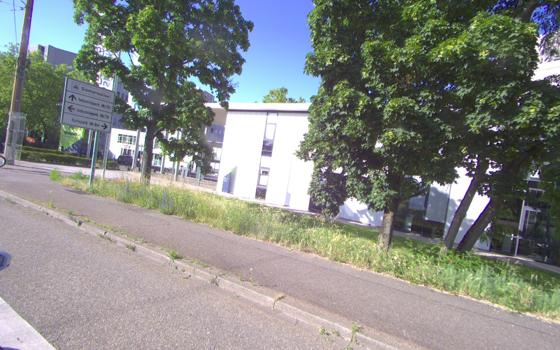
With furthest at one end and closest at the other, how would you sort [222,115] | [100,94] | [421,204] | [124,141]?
1. [124,141]
2. [222,115]
3. [421,204]
4. [100,94]

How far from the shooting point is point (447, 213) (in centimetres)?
1808

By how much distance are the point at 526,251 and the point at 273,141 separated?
19.7m

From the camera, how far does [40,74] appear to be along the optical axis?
146 ft

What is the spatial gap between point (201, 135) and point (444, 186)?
14808 mm

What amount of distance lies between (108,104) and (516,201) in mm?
14592

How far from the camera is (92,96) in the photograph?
12006 mm

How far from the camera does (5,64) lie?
43910mm

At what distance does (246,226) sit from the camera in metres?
7.45

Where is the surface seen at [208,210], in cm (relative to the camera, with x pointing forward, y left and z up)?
(901, 229, -83)

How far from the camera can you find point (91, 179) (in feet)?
57.6

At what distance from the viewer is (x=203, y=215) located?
8715 mm

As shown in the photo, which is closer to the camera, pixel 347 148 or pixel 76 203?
pixel 347 148

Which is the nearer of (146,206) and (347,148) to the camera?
(347,148)

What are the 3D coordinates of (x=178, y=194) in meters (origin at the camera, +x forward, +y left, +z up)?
(9.60, 3.43, -0.38)

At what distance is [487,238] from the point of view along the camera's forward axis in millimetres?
9039

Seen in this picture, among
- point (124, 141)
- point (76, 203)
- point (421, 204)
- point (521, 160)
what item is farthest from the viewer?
point (124, 141)

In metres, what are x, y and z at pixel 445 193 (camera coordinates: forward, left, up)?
(18.27, -10.43, -0.64)

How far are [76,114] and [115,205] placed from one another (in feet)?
16.8

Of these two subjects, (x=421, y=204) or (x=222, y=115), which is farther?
(x=222, y=115)

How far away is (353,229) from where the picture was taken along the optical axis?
16.5m

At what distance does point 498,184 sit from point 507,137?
1045 millimetres

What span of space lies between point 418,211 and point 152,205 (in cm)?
1932
